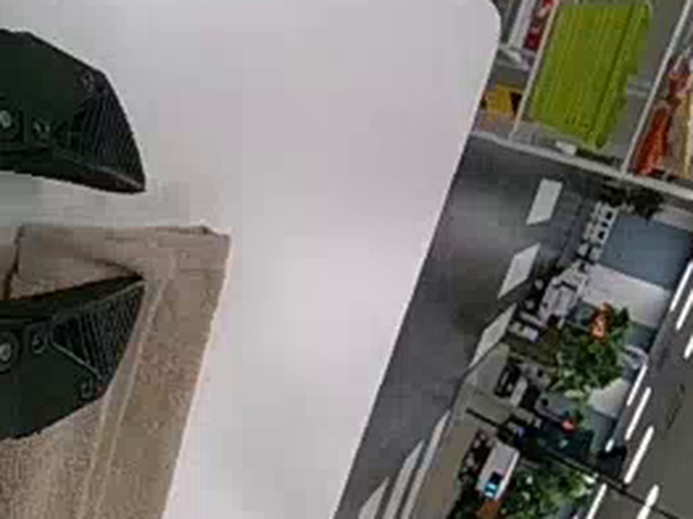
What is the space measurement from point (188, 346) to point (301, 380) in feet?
0.66

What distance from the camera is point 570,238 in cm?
1120.1

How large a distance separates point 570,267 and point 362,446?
7.96m

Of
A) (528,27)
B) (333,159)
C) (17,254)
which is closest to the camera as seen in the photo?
(17,254)

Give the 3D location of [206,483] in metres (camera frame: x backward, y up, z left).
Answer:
(-0.390, -0.151, 0.095)

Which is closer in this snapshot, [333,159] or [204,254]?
[204,254]

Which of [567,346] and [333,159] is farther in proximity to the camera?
[567,346]

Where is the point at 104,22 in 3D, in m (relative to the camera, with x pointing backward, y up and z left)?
(-0.191, 0.082, 0.084)

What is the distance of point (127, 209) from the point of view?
0.23 m

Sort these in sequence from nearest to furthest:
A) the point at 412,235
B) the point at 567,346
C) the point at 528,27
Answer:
the point at 412,235 < the point at 528,27 < the point at 567,346

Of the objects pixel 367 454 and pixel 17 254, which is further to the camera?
pixel 367 454

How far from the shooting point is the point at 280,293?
37.4 cm

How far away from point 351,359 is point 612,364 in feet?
31.27

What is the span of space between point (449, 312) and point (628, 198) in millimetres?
9553

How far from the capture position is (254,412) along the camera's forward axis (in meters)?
0.41

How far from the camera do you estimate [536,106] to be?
1.43 meters

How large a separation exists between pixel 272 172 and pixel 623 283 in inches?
522.68

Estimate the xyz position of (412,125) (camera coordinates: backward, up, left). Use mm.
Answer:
(-453, 108, -52)

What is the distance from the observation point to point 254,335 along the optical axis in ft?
1.20

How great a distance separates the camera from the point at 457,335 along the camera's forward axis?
5521 millimetres

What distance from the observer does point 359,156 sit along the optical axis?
15.51 inches

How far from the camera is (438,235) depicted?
3770 millimetres

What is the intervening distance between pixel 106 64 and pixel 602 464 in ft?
23.20
